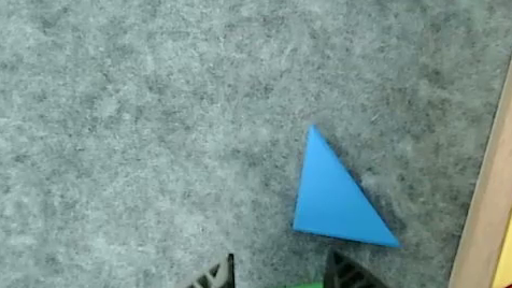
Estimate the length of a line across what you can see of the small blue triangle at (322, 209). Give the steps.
Real size ~ 2.5 cm
Endpoints: (294, 229), (356, 185)
Size in pixels = sqrt((356 - 294)**2 + (229 - 185)**2) = 76 px
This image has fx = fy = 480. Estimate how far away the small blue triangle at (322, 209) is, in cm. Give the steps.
Depth = focal length * real size / size in pixels = 480 * 2.5 / 76 = 15.8 cm
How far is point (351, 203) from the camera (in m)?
0.155
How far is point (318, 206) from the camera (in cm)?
15.7
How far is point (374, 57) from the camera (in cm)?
17.0
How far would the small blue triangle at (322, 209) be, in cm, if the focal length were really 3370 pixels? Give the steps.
Depth = focal length * real size / size in pixels = 3370 * 2.5 / 76 = 110.9 cm
